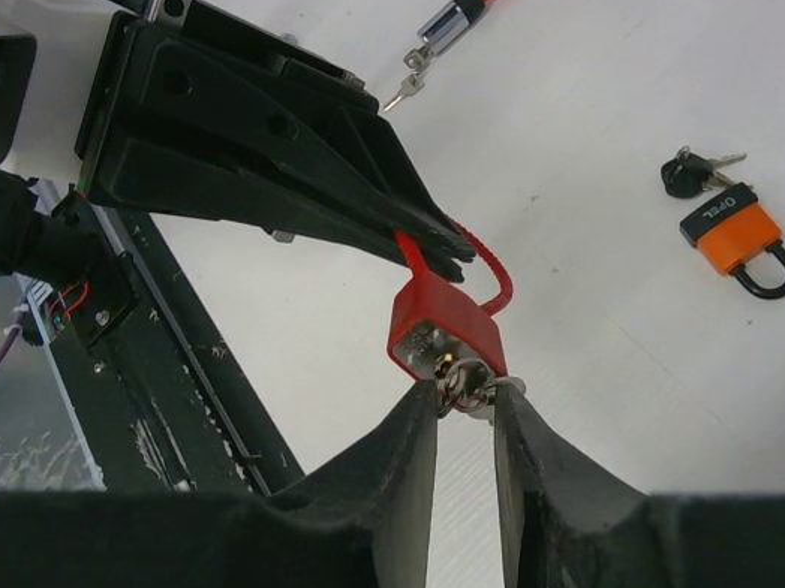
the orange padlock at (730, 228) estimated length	72 mm.
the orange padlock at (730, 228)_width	42 mm.
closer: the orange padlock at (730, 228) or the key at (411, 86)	The orange padlock.
